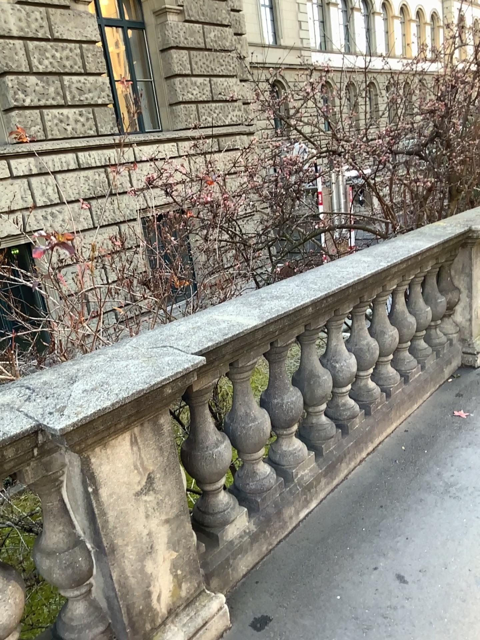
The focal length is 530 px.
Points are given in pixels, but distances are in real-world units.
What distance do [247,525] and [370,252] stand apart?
5.22ft

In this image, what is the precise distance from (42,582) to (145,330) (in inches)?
43.1

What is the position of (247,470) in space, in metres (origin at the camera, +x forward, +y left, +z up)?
(2.30, -0.04, -0.68)

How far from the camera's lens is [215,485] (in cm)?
207

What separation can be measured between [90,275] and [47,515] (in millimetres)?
964

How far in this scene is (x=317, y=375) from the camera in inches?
99.1

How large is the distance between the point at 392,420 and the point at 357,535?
0.96 m

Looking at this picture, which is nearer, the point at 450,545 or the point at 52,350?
the point at 52,350

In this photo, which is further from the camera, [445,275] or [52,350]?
[445,275]

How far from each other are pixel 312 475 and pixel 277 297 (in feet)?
3.03

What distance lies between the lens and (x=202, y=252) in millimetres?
2602

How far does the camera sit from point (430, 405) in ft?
11.2

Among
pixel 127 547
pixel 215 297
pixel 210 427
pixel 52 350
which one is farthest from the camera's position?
pixel 215 297

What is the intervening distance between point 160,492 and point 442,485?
1560mm

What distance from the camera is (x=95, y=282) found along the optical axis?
6.86ft

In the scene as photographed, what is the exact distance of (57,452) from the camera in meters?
1.48

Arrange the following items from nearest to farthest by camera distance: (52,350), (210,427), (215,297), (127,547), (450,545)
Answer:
(127,547)
(52,350)
(210,427)
(450,545)
(215,297)

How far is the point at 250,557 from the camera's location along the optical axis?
2.16 meters

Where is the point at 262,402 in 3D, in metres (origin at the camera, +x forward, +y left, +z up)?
(2.33, -0.10, -0.39)

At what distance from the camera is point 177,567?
177 cm

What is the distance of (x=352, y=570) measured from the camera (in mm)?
2105

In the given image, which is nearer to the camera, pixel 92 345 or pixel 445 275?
pixel 92 345

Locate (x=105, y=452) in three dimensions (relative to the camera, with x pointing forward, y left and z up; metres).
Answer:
(1.51, 0.38, -0.40)
